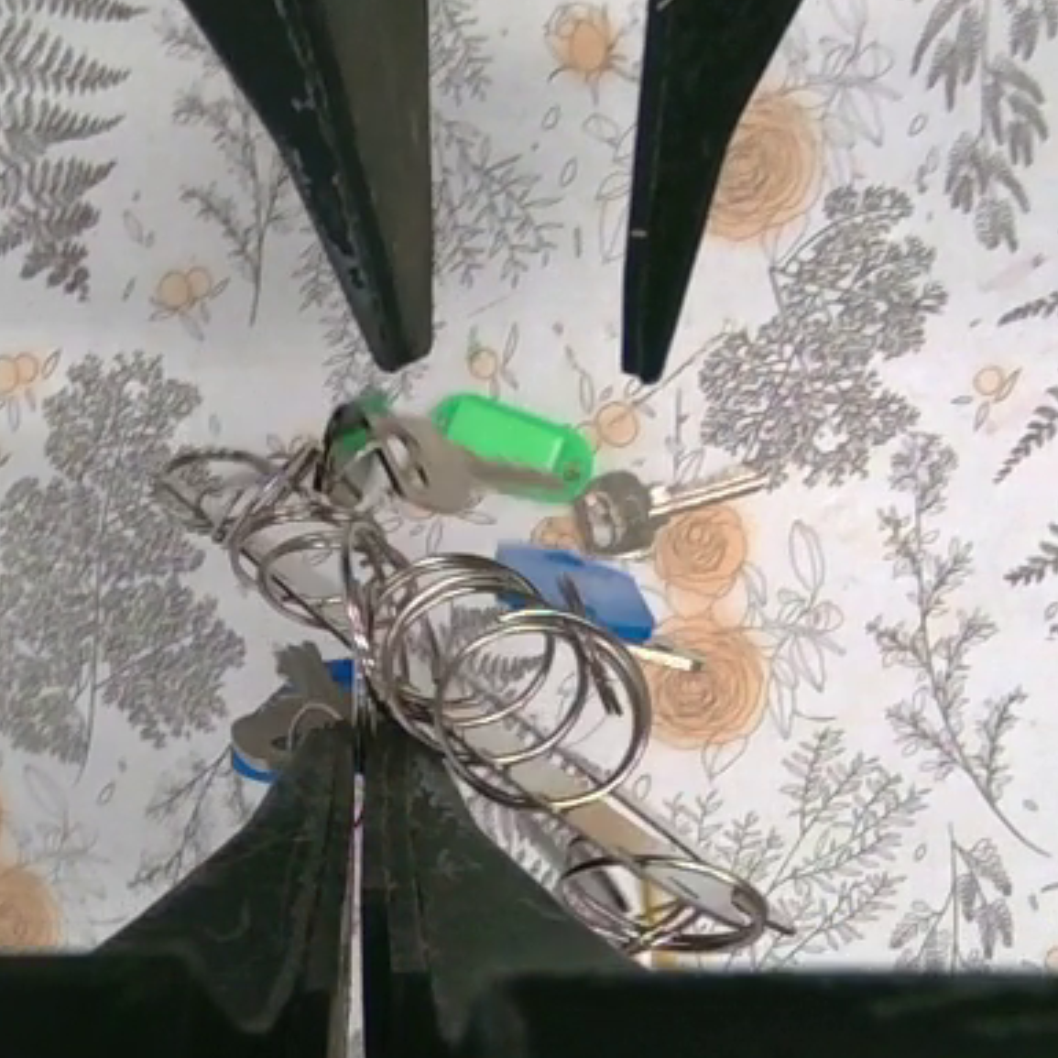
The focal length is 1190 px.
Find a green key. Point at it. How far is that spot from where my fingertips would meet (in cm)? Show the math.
Where the fingertips would meet: at (375, 755), depth ≈ 14.9 cm
Green key: at (504, 435), depth ≈ 33.9 cm
Forward = object depth − fingertip depth = 33.9 − 14.9 = 19.0 cm
Right of the fingertips ≈ 3.4 cm
Down from the fingertips ≈ -6.8 cm
Straight-line distance = √(forward² + right² + down²) = √(19.0² + 3.4² + (-6.8)²) = 20.5 cm
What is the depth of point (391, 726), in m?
0.134
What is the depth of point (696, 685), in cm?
35.0
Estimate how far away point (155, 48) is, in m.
0.337
